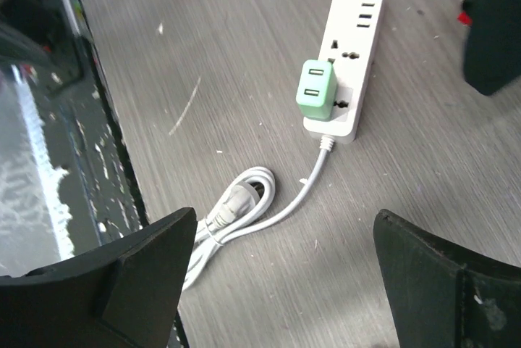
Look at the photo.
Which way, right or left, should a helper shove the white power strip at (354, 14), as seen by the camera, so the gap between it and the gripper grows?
right
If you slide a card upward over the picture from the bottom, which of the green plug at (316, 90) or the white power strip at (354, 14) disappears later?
the white power strip
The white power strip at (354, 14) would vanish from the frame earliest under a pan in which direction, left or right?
left
